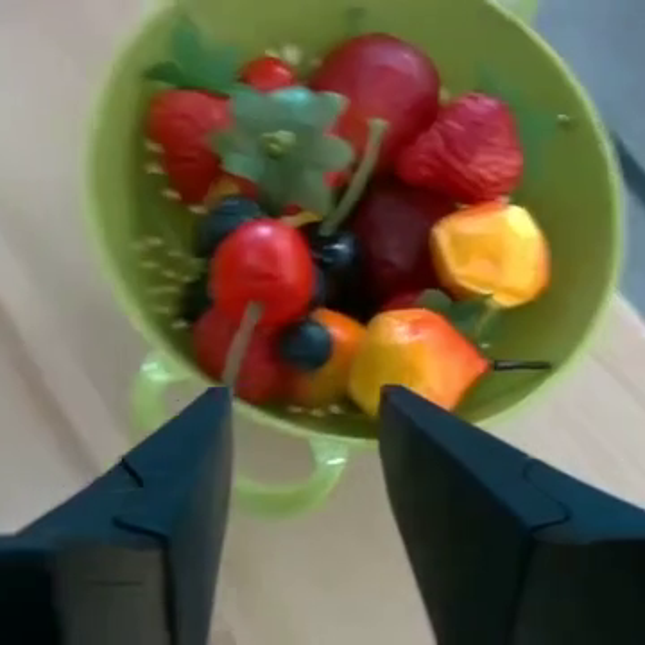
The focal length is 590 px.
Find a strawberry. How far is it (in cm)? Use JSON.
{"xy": [463, 162], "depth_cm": 16.1}
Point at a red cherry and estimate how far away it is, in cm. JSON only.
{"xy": [271, 74], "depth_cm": 18.1}
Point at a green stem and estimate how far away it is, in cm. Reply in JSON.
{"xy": [378, 126], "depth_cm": 16.5}
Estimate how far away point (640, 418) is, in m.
0.229
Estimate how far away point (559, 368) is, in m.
0.147
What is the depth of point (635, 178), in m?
1.491
